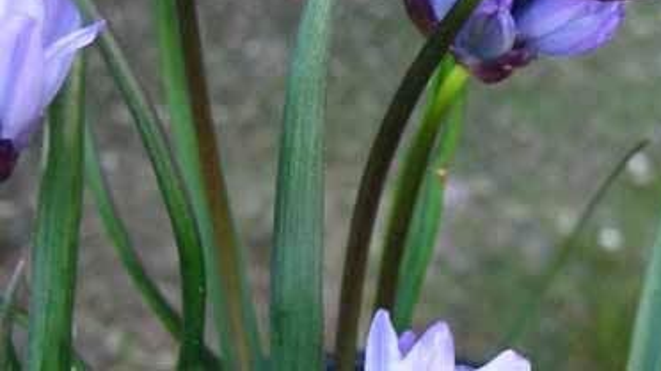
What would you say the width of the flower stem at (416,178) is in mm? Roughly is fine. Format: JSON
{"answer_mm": 3}
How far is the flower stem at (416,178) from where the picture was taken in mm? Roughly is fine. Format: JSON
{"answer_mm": 332}
